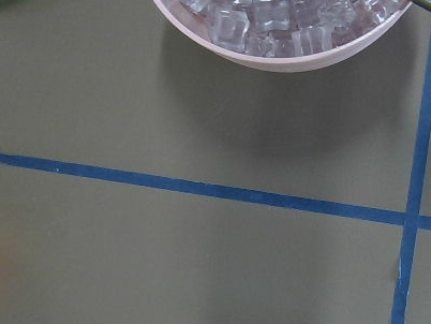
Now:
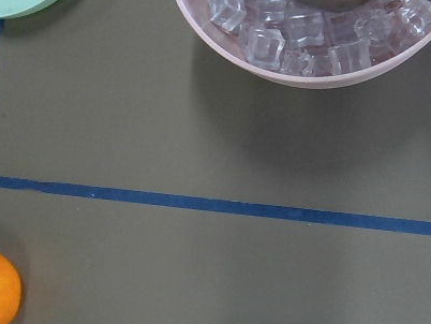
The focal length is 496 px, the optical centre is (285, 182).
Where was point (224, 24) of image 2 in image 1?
[193, 4]
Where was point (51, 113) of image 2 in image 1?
[20, 86]
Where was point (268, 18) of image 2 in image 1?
[237, 1]
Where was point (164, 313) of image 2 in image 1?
[121, 289]
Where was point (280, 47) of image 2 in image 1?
[245, 29]
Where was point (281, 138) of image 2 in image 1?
[246, 122]
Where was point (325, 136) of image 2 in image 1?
[289, 122]
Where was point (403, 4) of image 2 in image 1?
out of view
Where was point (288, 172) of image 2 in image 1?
[251, 155]
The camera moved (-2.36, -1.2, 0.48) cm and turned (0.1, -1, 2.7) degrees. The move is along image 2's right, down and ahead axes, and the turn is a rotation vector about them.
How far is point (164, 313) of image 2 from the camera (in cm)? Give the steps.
Match in image 1: (121, 289)
Lens distortion: small
Corrected for the turn = (121, 289) rotated by (-0.1, 1, -2.7) degrees = (136, 297)
Parallax in x = 136 - 164 = -28 px
Pixels from centre = 136 - 285 = -149 px
Depth = (focal length × move right - pixels from centre × move ahead) / parallax = (496 × (-2.36) - (-149) × 0.48) / (-28) = (-1170.56 - (-71.52)) / (-28) = -1099.04 / (-28) = 39.3 cm
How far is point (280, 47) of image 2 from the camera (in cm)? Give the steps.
Match in image 1: (245, 29)
Lens distortion: small
Corrected for the turn = (245, 29) rotated by (-0.1, 1, -2.7) degrees = (247, 32)
Parallax in x = 247 - 280 = -33 px
Pixels from centre = 247 - 285 = -38 px
Depth = (focal length × move right - pixels from centre × move ahead) / parallax = (496 × (-2.36) - (-38) × 0.48) / (-33) = (-1170.56 - (-18.24)) / (-33) = -1152.32 / (-33) = 34.9 cm
